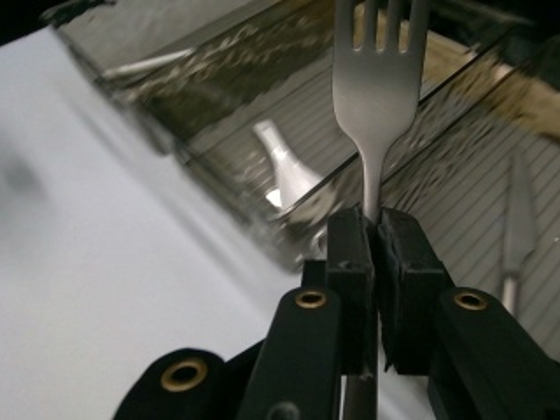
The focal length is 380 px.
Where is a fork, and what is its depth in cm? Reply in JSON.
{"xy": [375, 72], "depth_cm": 8.4}
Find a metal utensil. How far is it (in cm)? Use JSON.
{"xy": [520, 235], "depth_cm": 27.4}
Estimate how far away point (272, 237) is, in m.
0.24
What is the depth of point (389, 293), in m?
0.08
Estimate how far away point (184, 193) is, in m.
0.32
